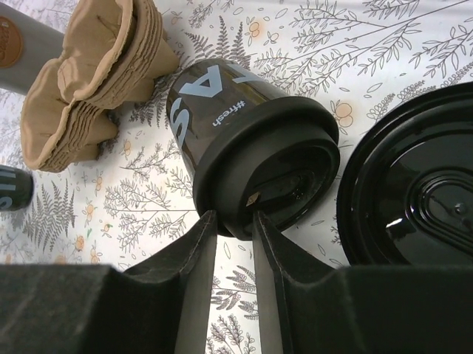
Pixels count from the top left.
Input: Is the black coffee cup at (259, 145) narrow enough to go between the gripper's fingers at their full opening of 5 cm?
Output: No.
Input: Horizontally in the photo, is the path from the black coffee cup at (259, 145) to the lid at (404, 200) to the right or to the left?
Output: right
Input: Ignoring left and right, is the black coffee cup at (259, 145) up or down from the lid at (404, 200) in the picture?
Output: up
